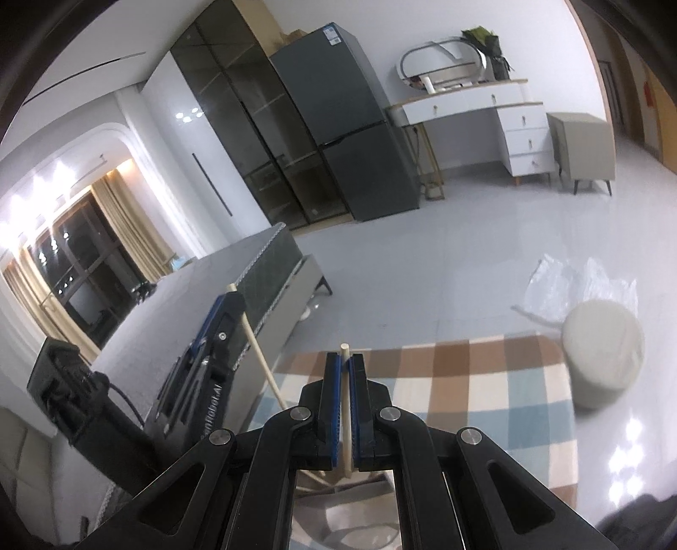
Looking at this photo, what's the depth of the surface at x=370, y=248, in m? It's roughly 1.53m from the lens.
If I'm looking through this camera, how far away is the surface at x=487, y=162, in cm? About 167cm from the camera.
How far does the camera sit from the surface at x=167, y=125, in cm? The camera is 169cm from the surface at x=167, y=125.
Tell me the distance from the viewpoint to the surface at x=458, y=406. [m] Looks like 0.34m.
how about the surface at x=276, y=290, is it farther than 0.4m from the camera Yep
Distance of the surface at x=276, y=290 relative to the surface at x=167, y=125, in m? My estimate is 2.27m.
